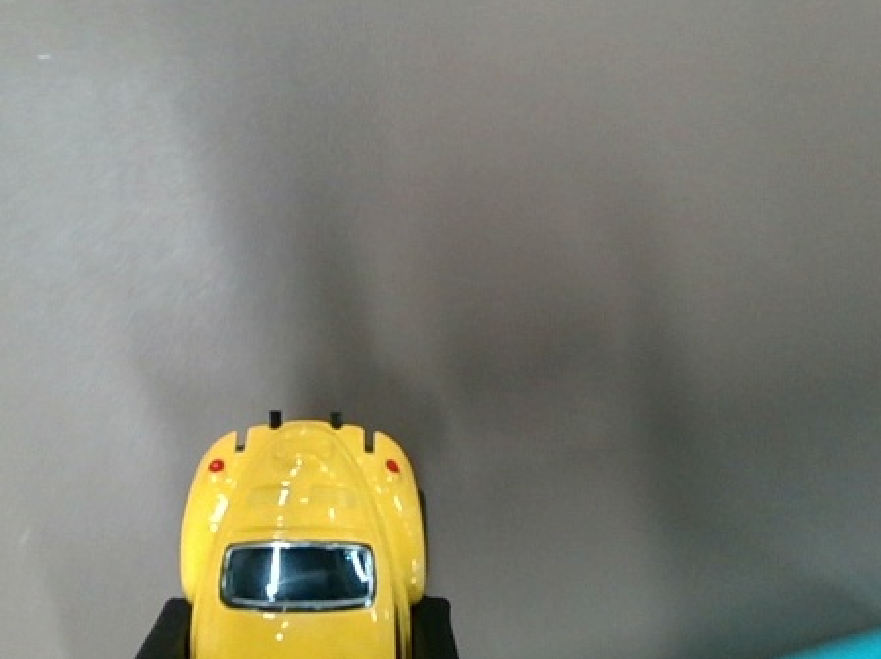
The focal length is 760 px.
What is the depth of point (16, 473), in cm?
23.5
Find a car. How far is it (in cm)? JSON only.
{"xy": [301, 559], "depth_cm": 13.5}
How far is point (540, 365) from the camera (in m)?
0.246
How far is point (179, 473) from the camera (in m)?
0.240
